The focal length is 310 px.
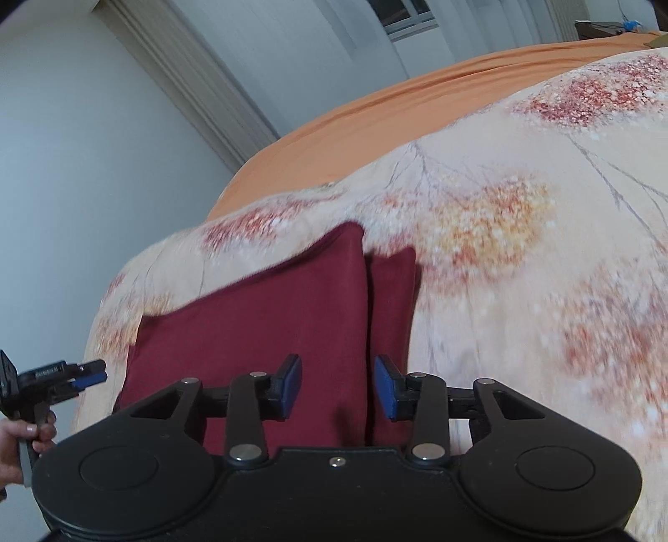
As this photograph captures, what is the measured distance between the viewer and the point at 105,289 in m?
1.335

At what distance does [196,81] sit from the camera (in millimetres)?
1858

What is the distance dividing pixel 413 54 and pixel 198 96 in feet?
5.441

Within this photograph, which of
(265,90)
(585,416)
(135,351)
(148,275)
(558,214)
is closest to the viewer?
(585,416)

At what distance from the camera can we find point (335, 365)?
0.228m

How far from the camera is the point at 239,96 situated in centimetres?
199.6

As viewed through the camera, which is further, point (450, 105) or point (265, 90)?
point (265, 90)

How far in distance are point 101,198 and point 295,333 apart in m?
1.812

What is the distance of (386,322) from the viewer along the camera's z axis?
23.1 cm

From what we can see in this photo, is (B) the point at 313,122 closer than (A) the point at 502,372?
No

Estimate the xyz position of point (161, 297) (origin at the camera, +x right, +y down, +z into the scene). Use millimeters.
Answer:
(-316, 19, 497)

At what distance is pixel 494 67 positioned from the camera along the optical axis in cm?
71.0

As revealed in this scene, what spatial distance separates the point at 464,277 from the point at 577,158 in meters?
0.194

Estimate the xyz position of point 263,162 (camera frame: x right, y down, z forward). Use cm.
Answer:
(-28.8, -48.4, 112.5)

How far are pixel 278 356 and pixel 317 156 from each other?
2.404ft

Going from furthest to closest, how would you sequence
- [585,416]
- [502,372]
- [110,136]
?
1. [110,136]
2. [502,372]
3. [585,416]

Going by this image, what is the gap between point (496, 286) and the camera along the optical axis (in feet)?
0.741

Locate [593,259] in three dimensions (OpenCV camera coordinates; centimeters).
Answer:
(20.1, -2.1, 18.5)

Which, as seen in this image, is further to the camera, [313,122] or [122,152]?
[122,152]

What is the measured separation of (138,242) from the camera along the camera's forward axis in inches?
63.12

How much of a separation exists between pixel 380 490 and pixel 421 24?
2384mm

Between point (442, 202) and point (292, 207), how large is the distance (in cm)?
21.3

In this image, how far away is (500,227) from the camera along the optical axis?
262 millimetres
